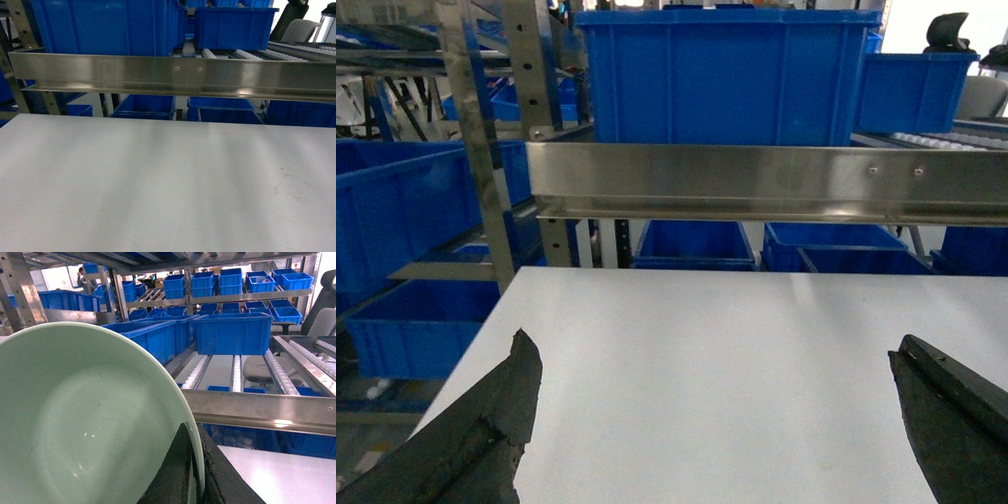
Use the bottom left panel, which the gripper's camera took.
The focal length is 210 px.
[INFO] depth of the spot at pixel (147, 432): 11.8 centimetres
[INFO] the green bowl seen at (84, 425) camera depth: 12.8 centimetres
[INFO] farther object (the spot at pixel (169, 349) | the spot at pixel (41, 416)): The spot at pixel (169, 349)
[INFO] the spot at pixel (23, 346) camera distance: 9.3 centimetres
[INFO] the spot at pixel (196, 367) z-depth: 89.0 centimetres
[INFO] estimated depth of the spot at pixel (4, 425): 11.5 centimetres
[INFO] range the spot at pixel (4, 425) to the spot at pixel (184, 260): 126.9 centimetres
